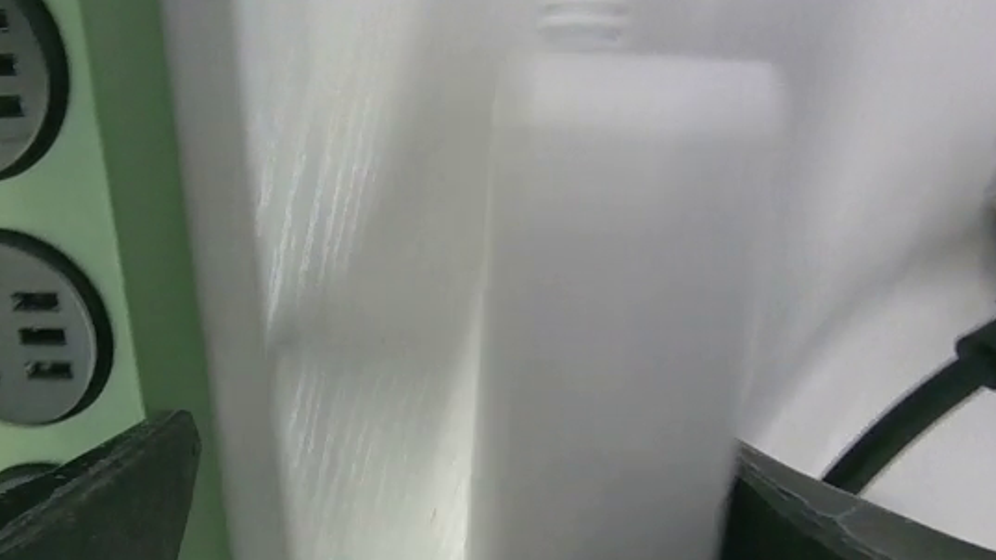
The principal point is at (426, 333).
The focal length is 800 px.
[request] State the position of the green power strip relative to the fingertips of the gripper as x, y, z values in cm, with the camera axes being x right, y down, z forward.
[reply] [-5.2, -4.5, -1.6]
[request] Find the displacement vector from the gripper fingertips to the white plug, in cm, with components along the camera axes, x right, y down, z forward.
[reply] [2.6, -0.7, -4.5]
